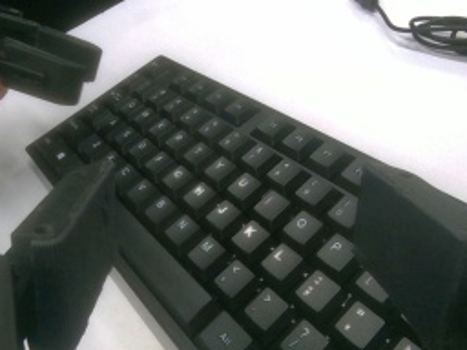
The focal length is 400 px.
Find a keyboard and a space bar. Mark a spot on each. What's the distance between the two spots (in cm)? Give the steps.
Keyboard: pixel (252, 283), depth ≈ 16.6 cm
Space bar: pixel (179, 292), depth ≈ 17.2 cm
Difference in the image plane ≈ 3.1 cm
Depth difference = 17.2 − 16.6 = 0.6 cm
Straight-line distance = √(difference in the image plane² + depth difference²) = √(3.1² + 0.6²) = 3.2 cm
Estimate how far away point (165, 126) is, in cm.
25.0
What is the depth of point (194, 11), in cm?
40.4
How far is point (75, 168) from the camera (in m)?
0.248
